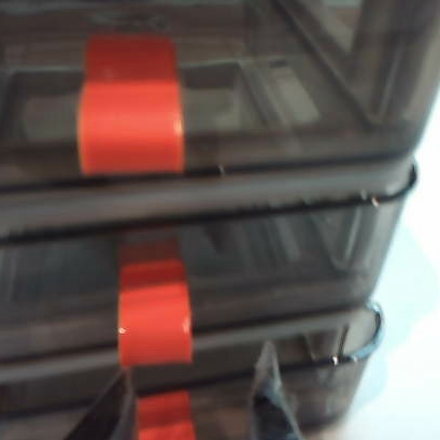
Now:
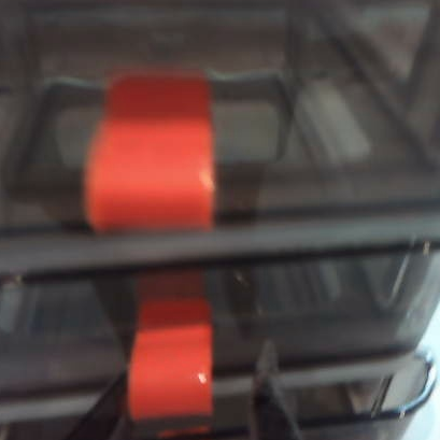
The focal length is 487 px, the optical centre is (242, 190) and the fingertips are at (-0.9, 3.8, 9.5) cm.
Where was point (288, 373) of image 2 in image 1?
[254, 329]
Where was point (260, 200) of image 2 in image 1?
[222, 157]
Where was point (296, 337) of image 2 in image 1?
[260, 296]
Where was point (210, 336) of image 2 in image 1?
[187, 291]
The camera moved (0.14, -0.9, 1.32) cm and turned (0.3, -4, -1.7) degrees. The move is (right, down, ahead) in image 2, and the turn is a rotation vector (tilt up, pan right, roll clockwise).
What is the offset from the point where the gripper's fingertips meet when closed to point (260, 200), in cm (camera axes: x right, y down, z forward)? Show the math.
In image 1: (222, 157)
Lens distortion: small
With the camera's turn undone = (222, 157) rotated by (-0.3, 4, 1.7) degrees = (257, 159)
Shift in y = 159 - 200 = -41 px
Pixels from centre = 159 - 190 = -31 px
Depth = (focal length * move down - pixels from centre * move ahead) / shift = (487 * (-0.9) - (-31) * 1.32) / (-41) = (-438.3 - (-40.92)) / (-41) = -397.38 / (-41) = 9.7 cm
Right of the camera = (x - centre x) * depth / focal length = (260 - 242) * 9.7 / 487 = 0.4 cm
Down from the camera = (y - centre y) * depth / focal length = (200 - 190) * 9.7 / 487 = 0.2 cm
From the fingertips = (right, down, depth) - fingertips = (0.4, 0.2, 9.7) - (-0.9, 3.8, 9.5) = (1.3, -3.6, 0.2) cm
Would the fingertips close on that exact spot? no
